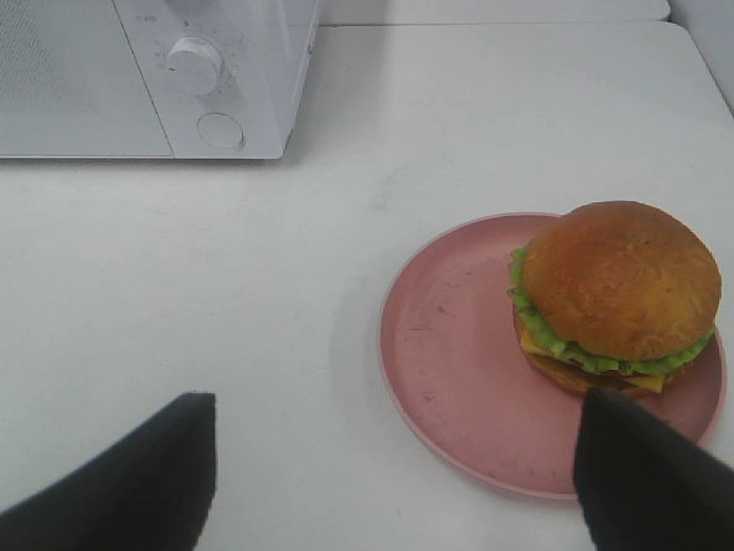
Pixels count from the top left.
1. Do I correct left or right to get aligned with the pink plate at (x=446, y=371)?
right
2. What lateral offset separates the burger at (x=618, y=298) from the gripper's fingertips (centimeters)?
11.9 centimeters right
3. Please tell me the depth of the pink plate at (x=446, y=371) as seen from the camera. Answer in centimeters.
39.6 centimeters
